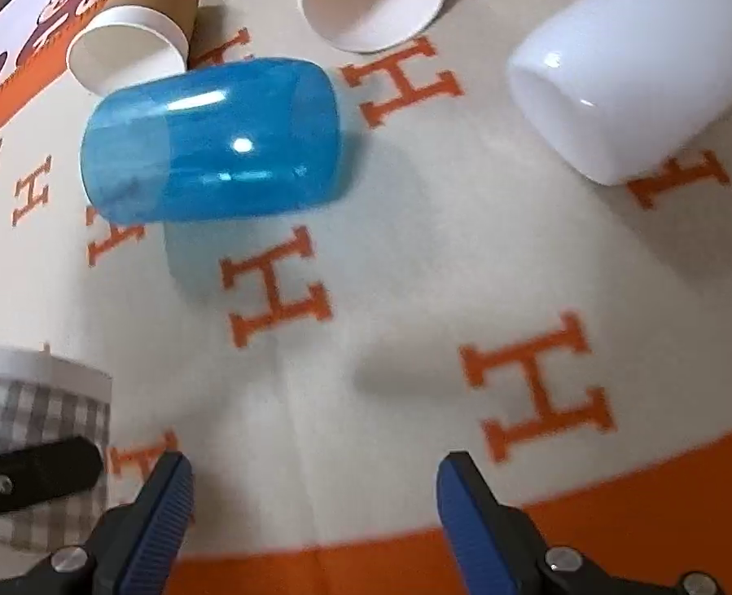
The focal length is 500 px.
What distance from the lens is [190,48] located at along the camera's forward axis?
27.6cm

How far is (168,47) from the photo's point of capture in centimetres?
23.8

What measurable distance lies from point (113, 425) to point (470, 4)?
0.908ft

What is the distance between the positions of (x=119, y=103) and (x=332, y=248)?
0.379 feet

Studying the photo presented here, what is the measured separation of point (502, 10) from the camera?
0.21 metres

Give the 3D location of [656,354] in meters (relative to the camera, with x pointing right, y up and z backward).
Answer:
(0.103, -0.018, -0.153)

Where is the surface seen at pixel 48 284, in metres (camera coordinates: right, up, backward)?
(-0.195, 0.011, -0.264)

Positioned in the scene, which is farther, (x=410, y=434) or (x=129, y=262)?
(x=129, y=262)

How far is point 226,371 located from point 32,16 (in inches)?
21.52

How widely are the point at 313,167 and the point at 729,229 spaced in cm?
16.5

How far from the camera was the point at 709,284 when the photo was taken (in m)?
0.15

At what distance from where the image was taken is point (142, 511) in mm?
87

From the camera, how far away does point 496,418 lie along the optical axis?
166 mm

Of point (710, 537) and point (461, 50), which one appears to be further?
point (461, 50)

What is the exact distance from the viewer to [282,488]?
0.18 meters

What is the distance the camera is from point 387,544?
16.5cm

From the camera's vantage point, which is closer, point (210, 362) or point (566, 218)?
point (566, 218)

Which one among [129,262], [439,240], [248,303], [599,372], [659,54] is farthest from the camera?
[129,262]

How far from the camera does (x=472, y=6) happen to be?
216 mm

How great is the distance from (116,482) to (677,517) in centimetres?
24.2

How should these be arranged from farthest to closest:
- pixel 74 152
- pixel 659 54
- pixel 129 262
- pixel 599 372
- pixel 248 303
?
pixel 74 152, pixel 129 262, pixel 248 303, pixel 599 372, pixel 659 54

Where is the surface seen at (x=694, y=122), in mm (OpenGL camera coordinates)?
(118, 63, -141)

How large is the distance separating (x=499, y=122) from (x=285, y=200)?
0.311ft
